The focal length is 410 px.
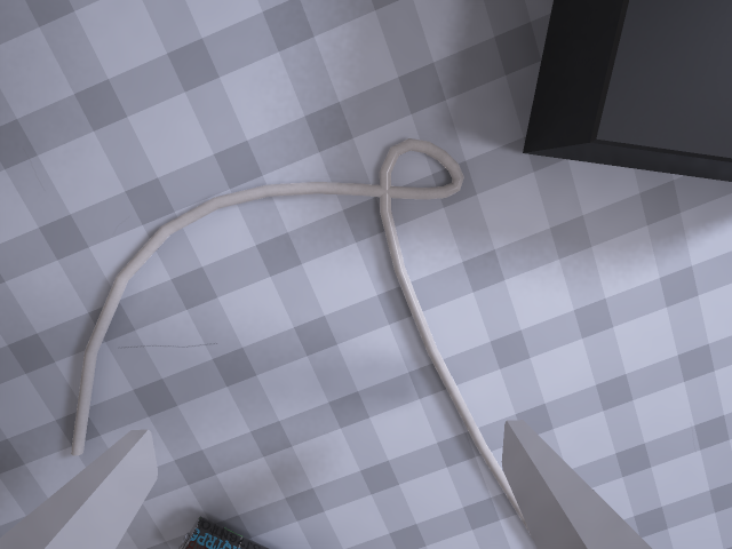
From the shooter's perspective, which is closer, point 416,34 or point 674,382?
point 416,34

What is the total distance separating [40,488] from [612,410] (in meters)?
0.216

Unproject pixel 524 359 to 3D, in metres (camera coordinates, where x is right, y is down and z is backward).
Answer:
(0.057, 0.031, -0.149)

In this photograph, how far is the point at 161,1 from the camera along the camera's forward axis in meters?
0.120

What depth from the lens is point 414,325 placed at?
0.474ft

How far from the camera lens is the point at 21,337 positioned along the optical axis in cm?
14.1

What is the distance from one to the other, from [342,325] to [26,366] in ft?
0.363

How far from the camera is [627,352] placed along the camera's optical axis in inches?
5.88

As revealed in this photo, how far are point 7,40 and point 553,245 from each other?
17.9cm

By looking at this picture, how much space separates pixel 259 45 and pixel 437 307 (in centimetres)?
10.0

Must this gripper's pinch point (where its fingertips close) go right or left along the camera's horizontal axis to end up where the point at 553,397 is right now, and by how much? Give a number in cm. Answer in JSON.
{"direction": "right", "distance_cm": 7.9}

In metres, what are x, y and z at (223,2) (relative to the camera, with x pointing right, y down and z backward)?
(-0.042, -0.079, -0.120)

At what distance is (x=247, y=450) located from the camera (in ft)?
0.503

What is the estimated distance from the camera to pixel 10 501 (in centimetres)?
15.5

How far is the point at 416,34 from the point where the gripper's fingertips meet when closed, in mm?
123

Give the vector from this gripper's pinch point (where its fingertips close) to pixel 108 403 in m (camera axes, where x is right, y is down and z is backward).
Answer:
(-0.082, -0.003, -0.031)

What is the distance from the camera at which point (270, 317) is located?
14.2 cm

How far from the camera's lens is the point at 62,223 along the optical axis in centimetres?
13.3

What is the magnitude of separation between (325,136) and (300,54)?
0.081 feet

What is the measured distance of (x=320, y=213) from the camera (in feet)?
0.442

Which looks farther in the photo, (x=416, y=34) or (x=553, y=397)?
(x=553, y=397)

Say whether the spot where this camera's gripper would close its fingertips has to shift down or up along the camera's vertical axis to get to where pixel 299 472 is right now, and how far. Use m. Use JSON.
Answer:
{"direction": "down", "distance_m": 0.026}

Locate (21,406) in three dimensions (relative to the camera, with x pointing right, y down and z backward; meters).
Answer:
(-0.123, 0.047, -0.147)

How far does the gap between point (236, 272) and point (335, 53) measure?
0.076 m
